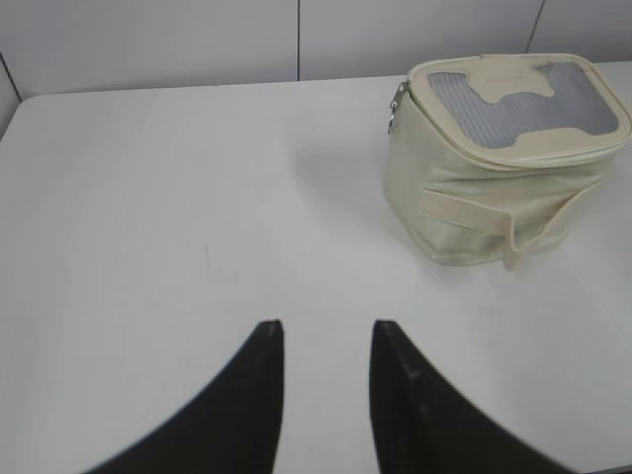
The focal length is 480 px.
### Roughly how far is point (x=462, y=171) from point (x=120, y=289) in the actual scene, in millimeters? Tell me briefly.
313 millimetres

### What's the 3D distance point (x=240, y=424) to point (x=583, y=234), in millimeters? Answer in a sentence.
It comes to 510 millimetres.

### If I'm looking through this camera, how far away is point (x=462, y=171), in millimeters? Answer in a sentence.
Point (x=462, y=171) sits about 392 millimetres away.

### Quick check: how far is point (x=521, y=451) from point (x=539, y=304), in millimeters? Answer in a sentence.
That's roughly 407 millimetres.

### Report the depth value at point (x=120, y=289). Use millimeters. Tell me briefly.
Roughly 437 millimetres.

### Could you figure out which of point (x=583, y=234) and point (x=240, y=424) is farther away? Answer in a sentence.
Point (x=583, y=234) is farther.

